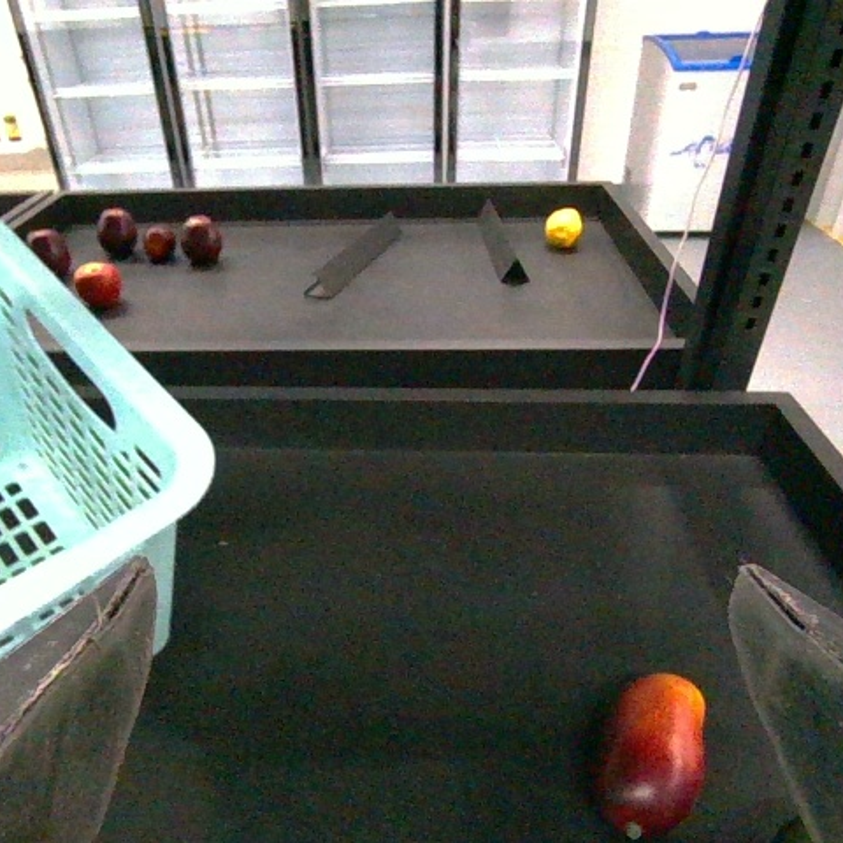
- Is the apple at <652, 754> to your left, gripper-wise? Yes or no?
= No
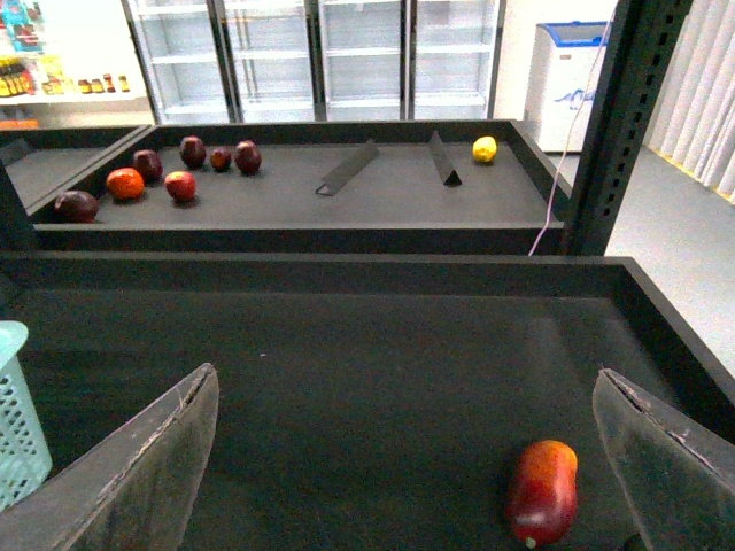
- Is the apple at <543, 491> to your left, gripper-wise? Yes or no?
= No
